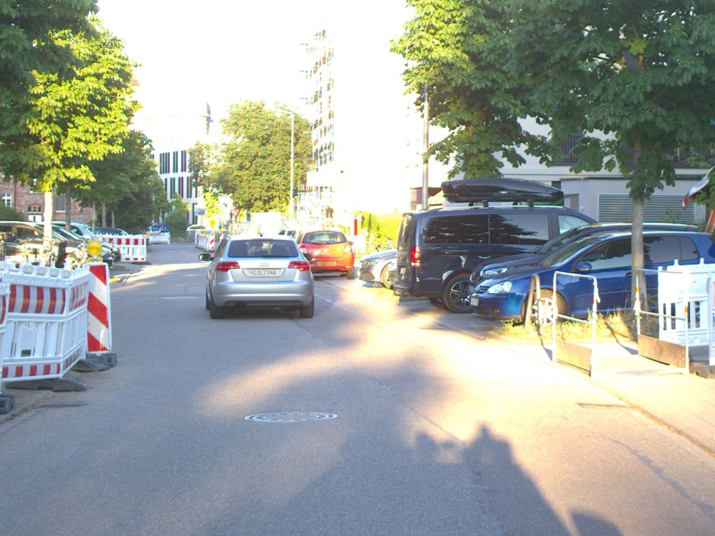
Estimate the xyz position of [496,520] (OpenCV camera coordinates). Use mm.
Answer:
(754, 1363, 9002)

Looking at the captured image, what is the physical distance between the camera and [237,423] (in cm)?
1348

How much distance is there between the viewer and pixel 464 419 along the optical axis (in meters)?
13.8

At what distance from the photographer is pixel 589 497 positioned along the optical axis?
32.1ft

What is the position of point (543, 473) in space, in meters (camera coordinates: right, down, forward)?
(1.21, 1.33, 10.79)

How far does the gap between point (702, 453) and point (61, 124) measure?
3347cm

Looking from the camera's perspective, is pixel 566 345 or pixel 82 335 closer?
pixel 82 335

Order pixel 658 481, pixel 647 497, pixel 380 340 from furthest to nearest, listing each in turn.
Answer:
pixel 380 340 > pixel 658 481 > pixel 647 497

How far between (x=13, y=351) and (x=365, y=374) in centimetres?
446

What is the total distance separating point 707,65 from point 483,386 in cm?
712

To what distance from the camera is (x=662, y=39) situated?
23450mm

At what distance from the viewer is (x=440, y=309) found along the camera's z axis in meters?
30.6

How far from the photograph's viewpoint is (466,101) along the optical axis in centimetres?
3575

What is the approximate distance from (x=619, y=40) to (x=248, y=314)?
8.56 metres

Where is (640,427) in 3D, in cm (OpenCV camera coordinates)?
(233, 131, 1361)

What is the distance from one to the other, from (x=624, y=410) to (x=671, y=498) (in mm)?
5104

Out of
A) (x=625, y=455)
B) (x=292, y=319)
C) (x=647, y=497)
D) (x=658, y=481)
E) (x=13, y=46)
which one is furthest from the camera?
(x=292, y=319)

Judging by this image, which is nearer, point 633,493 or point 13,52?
point 633,493

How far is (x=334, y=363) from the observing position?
19044 mm

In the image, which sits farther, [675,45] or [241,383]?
[675,45]

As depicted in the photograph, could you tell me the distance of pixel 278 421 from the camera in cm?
1361

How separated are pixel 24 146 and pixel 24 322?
30507mm

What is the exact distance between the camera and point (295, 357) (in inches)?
781
